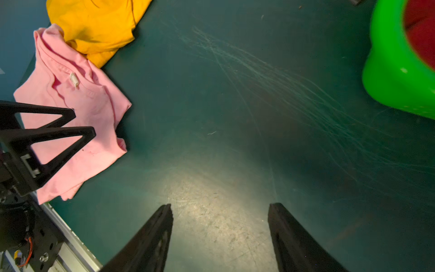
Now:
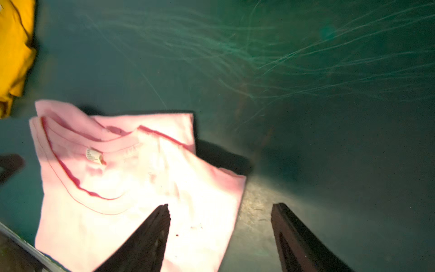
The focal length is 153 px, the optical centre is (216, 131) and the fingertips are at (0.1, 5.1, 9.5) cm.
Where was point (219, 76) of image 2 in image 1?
[329, 151]
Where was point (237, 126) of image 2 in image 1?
[336, 199]
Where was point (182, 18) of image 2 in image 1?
[306, 87]
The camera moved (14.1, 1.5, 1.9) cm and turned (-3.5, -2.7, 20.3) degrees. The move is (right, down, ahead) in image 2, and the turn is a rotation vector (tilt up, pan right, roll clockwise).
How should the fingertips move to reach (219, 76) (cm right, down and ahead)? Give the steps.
Same point in image 1: (329, 151)
Lens distortion: small
Without the rotation = (329, 151) rotated by (3.5, 2.7, -20.3) degrees = (339, 99)
Shift in x = 339 - 219 = 120 px
Pixels from centre = 339 - 216 = 123 px
Depth = (focal length * move right - pixels from centre * move ahead) / shift = (153 * 14.1 - 123 * 1.9) / 120 = (2157.3 - 233.7) / 120 = 1923.6 / 120 = 16.0 cm
Right of the camera: about 0.3 cm
Down from the camera: about -5.4 cm
Offset = (right, down, depth) - fingertips = (0.3, -5.4, 16.0) - (0.1, 5.1, 9.5) = (0.2, -10.5, 6.5) cm
Would the fingertips close on that exact spot? no
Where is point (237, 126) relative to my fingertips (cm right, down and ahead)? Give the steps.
Same point in image 1: (336, 199)
Lens distortion: small
Without the rotation = (336, 199) rotated by (3.5, 2.7, -20.3) degrees = (361, 143)
Shift in x = 361 - 237 = 124 px
Pixels from centre = 361 - 216 = 145 px
Depth = (focal length * move right - pixels from centre * move ahead) / shift = (153 * 14.1 - 145 * 1.9) / 124 = (2157.3 - 275.5) / 124 = 1881.8 / 124 = 15.2 cm
Right of the camera = (x - centre x) * depth / focal length = (237 - 216) * 15.2 / 153 = 2.1 cm
Down from the camera = (y - centre y) * depth / focal length = (126 - 131) * 15.2 / 153 = -0.5 cm
Offset = (right, down, depth) - fingertips = (2.1, -0.5, 15.2) - (0.1, 5.1, 9.5) = (2.0, -5.6, 5.7) cm
Would the fingertips close on that exact spot? no
